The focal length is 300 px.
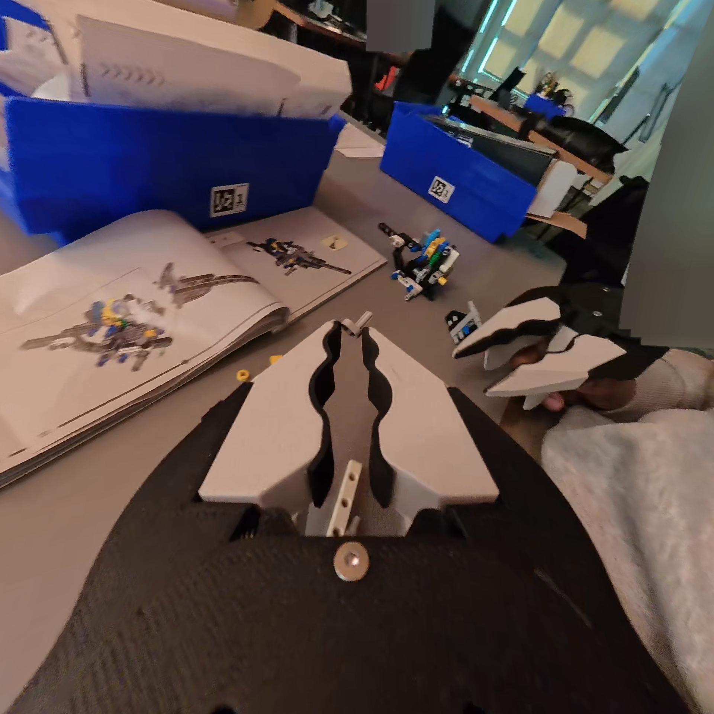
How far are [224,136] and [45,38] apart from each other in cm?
10.3

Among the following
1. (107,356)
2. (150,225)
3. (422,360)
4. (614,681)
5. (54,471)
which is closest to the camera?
(614,681)

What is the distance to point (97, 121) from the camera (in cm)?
17.4

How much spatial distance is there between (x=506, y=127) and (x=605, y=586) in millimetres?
1967

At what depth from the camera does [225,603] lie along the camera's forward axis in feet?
0.148

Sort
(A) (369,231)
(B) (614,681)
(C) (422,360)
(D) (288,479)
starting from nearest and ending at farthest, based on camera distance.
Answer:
(B) (614,681)
(D) (288,479)
(C) (422,360)
(A) (369,231)

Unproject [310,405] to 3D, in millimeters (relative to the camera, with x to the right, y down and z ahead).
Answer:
(-14, 14, 87)

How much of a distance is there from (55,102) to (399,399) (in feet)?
0.767

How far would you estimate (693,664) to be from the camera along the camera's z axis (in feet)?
0.435

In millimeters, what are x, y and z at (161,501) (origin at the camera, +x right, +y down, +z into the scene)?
(-41, 30, 63)

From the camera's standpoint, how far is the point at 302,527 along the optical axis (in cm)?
16.7

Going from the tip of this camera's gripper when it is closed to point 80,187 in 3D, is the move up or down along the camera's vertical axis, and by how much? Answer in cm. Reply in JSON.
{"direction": "up", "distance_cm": 9.4}

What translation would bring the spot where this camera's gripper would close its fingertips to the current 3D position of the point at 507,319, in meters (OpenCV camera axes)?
(0.116, -0.014, 0.079)

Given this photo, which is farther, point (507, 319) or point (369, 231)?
point (369, 231)

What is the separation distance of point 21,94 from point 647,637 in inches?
22.19

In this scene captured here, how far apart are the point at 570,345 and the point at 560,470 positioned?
0.097m

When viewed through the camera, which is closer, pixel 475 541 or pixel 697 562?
pixel 475 541

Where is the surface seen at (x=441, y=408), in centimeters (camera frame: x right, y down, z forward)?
(2.4, 1.5, 8.7)

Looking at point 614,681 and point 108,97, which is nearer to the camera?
point 614,681

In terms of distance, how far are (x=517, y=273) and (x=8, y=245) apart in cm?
59.7

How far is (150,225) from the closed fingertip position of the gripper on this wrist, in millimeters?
189

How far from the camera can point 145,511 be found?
61 millimetres

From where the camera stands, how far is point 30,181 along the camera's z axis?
17.1cm

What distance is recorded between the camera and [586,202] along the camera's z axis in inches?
171.44

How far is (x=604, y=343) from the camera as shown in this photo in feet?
0.688

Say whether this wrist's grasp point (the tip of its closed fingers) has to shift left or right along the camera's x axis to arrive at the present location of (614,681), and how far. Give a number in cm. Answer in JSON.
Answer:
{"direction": "right", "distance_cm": 3.3}

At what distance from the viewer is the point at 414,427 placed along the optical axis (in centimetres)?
8.0
